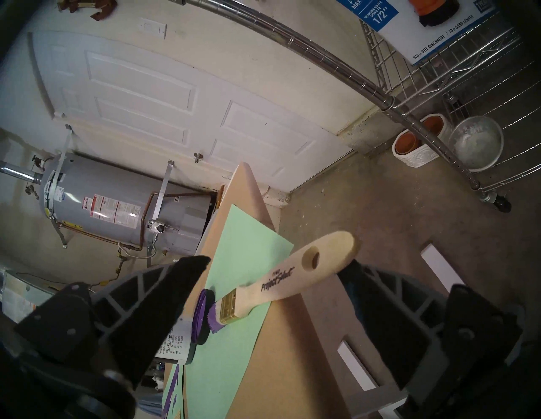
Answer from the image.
The nearer to the camera, of point (112, 148) and the brush @ (281, 281), is the brush @ (281, 281).
Point (285, 302) sits 12.1 cm from the camera.
Of point (277, 122) and point (68, 265), nearest the camera position is point (277, 122).
Relative to the camera, point (429, 144) sits at a depth of 37.5 cm.
